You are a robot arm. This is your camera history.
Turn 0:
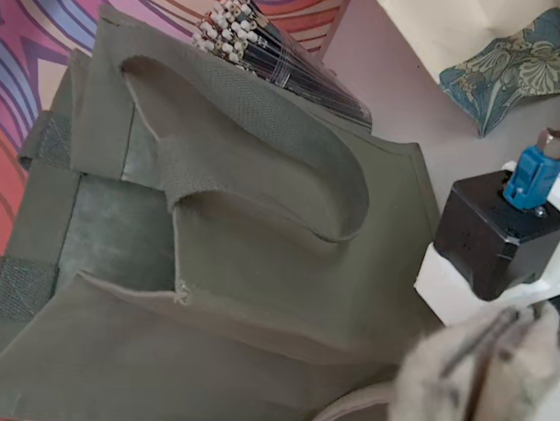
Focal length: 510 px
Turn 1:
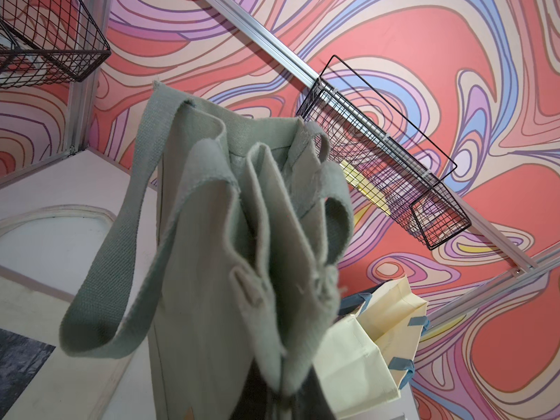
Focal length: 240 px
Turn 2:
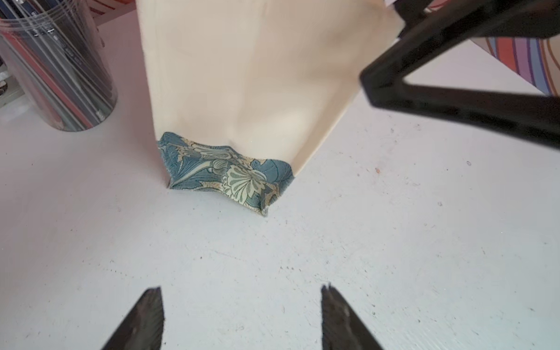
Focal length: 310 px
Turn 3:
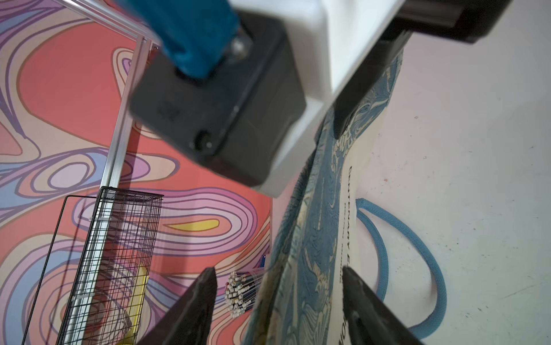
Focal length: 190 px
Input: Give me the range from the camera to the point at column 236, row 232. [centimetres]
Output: 61.9 centimetres
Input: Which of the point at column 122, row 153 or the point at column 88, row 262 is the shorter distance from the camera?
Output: the point at column 88, row 262
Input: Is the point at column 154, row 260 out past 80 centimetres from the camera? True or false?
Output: false
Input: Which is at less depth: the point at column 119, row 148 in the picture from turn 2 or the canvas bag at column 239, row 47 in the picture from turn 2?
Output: the canvas bag at column 239, row 47 in the picture from turn 2
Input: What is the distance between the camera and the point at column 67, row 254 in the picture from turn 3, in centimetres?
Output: 39.0 centimetres
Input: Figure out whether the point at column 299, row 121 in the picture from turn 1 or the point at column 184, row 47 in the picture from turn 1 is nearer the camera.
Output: the point at column 299, row 121 in the picture from turn 1
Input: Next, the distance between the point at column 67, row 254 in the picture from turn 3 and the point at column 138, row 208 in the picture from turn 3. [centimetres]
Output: 13.7 centimetres
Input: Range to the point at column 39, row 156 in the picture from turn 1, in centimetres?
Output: 53.6 centimetres
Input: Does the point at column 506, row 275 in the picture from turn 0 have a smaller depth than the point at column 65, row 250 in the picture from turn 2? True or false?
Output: true
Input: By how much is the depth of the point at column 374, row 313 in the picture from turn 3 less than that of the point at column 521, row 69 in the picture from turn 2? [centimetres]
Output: 51.9 centimetres
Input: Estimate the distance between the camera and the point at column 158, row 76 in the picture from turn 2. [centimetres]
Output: 18.0 centimetres
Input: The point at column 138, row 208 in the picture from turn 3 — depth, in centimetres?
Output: 47.4 centimetres
